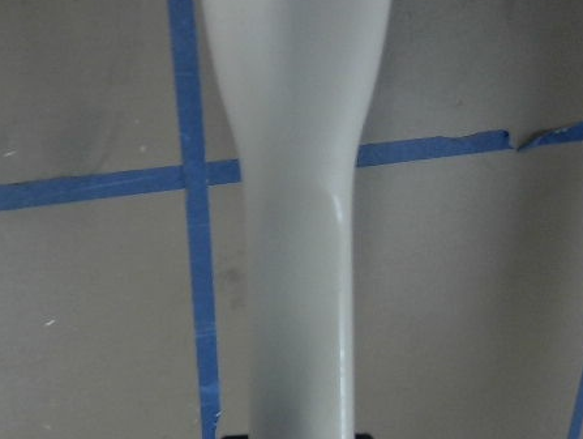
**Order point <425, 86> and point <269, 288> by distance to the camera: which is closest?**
point <269, 288>

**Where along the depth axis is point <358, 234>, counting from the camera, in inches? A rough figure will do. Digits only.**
11

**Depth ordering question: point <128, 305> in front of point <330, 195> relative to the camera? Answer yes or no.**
no

